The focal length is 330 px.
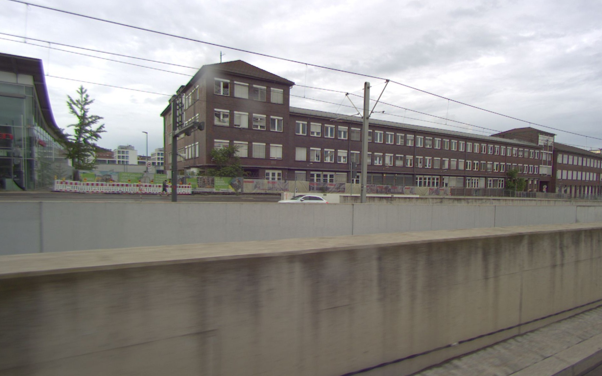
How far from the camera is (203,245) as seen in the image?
1098 centimetres

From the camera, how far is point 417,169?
6494 centimetres

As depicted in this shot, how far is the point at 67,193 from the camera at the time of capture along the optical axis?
32.3 m

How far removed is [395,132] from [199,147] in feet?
131

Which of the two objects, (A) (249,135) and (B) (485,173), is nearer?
(A) (249,135)

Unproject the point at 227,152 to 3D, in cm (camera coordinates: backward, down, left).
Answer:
(-4426, -450, 963)

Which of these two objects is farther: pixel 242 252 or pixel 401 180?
pixel 401 180

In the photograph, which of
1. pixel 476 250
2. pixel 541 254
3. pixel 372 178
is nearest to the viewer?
pixel 476 250

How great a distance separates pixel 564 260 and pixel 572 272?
0.88ft

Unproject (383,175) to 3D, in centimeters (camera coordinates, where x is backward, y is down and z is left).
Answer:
(-6025, -219, -1504)

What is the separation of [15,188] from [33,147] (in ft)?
14.0

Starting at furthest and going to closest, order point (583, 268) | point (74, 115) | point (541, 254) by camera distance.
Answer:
point (74, 115), point (583, 268), point (541, 254)

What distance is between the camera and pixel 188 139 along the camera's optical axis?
5116 centimetres

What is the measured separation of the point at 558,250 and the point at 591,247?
82cm

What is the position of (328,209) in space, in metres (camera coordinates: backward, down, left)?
(-13.40, 0.85, -1.13)

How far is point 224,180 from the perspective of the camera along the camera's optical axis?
41537mm

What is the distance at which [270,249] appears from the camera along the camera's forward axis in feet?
39.9

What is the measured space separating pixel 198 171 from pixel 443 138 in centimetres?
4944

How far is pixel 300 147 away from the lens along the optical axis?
51.6 m

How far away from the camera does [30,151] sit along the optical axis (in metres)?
37.6

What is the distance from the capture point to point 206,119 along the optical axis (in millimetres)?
43207

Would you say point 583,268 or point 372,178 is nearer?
point 583,268

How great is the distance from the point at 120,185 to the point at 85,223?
27.9m
